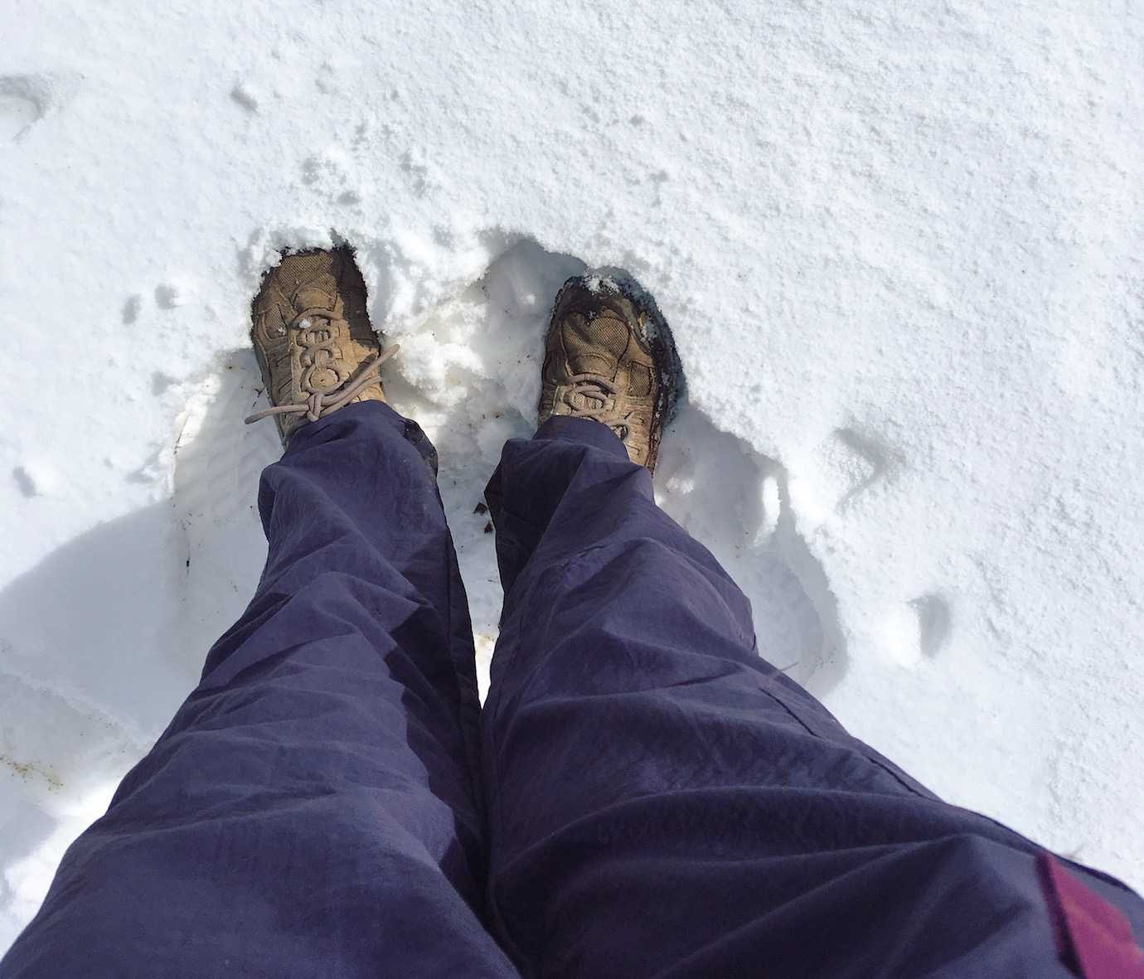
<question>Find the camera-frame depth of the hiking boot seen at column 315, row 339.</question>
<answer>around 101.5 cm</answer>
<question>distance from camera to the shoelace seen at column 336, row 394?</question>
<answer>around 100.7 cm</answer>
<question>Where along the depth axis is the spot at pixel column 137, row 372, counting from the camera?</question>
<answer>around 99.2 cm</answer>
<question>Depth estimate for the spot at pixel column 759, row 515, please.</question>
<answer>around 101.4 cm</answer>
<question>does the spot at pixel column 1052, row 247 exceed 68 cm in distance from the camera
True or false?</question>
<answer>true</answer>
